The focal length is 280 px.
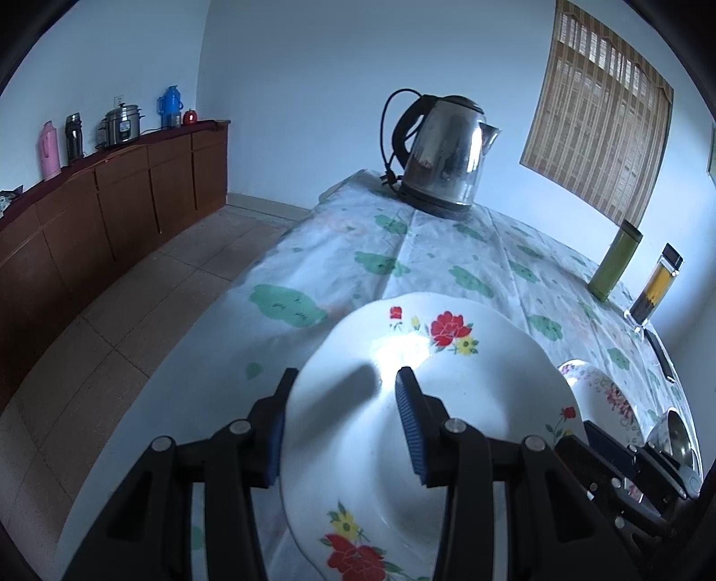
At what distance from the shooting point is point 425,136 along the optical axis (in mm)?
436

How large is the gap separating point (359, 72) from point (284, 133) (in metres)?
0.712

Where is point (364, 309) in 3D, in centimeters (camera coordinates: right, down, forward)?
(0.7, 0.2, 13.4)

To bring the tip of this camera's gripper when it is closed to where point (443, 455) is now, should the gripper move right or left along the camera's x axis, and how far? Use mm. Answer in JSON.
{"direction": "right", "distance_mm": 28}

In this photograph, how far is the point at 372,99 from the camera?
1374 mm

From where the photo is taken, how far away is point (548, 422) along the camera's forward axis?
0.124m

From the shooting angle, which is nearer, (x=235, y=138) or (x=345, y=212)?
(x=345, y=212)

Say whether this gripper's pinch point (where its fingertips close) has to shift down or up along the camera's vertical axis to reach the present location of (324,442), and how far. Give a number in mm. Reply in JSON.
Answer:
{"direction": "down", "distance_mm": 18}

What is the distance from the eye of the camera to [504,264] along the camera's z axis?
39.2cm

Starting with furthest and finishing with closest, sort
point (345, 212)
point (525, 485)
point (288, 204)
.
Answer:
point (288, 204) → point (345, 212) → point (525, 485)

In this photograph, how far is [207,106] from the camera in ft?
5.304

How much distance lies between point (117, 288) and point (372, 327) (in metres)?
1.807

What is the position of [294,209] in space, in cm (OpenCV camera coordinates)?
(-44.3, -76.5, 205.1)

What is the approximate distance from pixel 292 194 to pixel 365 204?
1.744m

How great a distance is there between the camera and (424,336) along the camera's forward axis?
0.146m

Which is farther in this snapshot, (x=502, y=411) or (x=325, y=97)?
(x=325, y=97)

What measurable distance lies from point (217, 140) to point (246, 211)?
2.236ft

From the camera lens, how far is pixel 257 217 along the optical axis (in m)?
2.054

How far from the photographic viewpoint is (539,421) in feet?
0.418

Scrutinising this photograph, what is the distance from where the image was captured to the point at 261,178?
1.962 metres

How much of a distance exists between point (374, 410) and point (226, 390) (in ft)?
0.352

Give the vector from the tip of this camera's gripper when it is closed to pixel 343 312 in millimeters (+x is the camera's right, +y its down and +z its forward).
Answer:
(-6, -29, 116)

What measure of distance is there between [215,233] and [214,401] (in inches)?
77.77

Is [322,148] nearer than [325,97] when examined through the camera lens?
No

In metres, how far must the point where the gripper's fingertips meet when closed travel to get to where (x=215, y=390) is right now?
0.102

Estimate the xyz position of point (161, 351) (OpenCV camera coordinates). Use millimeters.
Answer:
(-872, 208, 1037)

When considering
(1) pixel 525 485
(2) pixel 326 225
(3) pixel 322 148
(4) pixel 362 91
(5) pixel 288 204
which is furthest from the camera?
(5) pixel 288 204
